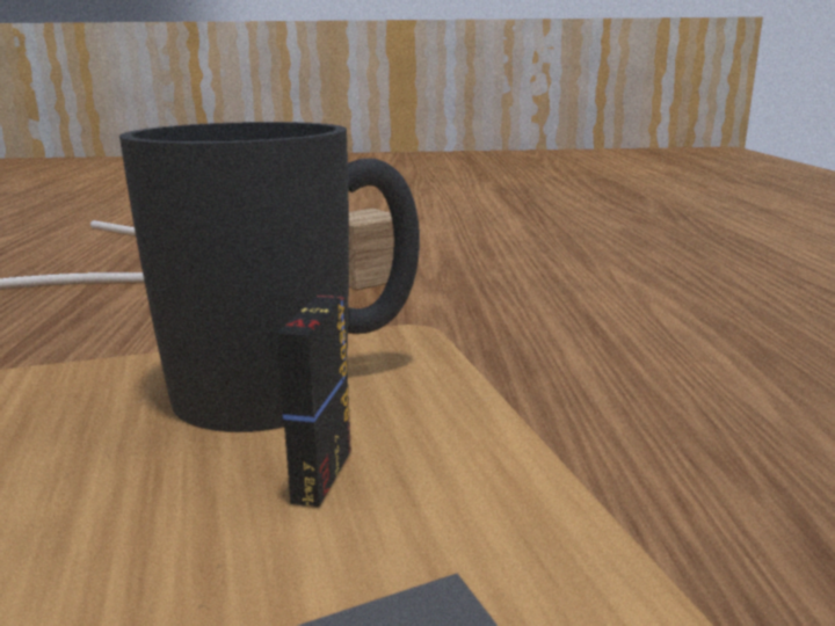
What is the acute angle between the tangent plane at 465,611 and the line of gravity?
90°.
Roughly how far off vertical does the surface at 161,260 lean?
2°.
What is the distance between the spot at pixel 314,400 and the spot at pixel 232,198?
66 millimeters.
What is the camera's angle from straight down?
71°.
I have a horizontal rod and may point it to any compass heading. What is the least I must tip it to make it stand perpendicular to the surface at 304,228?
2°.
